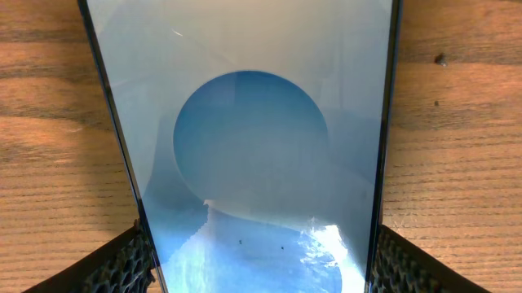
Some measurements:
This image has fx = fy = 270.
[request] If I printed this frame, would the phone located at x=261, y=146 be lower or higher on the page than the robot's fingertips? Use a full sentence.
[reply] In the frame, the phone located at x=261, y=146 appears higher than the robot's fingertips.
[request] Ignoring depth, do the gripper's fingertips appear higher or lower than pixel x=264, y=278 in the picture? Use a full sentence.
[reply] In the picture, the gripper's fingertips appear higher than pixel x=264, y=278.
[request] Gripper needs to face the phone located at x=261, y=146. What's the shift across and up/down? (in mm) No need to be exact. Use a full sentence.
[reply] The horizontal and vertical correction to target the phone located at x=261, y=146 is 0 mm to the right and 36 mm up.
